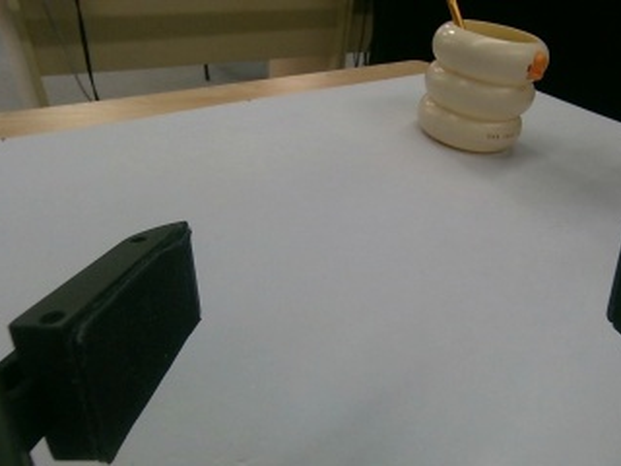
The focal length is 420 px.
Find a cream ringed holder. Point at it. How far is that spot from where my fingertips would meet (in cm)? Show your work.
Where the fingertips would meet: at (396, 240), depth ≈ 11.2 cm
Cream ringed holder: at (482, 86), depth ≈ 35.8 cm
Ahead = object depth − fingertip depth = 35.8 − 11.2 = 24.6 cm
Right of the fingertips ≈ 9.5 cm
Down from the fingertips ≈ -12.7 cm
Straight-line distance = √(ahead² + right² + down²) = √(24.6² + 9.5² + (-12.7)²) = 29.3 cm
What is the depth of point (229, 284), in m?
0.223
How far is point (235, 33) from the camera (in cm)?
155.8
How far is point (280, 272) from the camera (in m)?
0.235
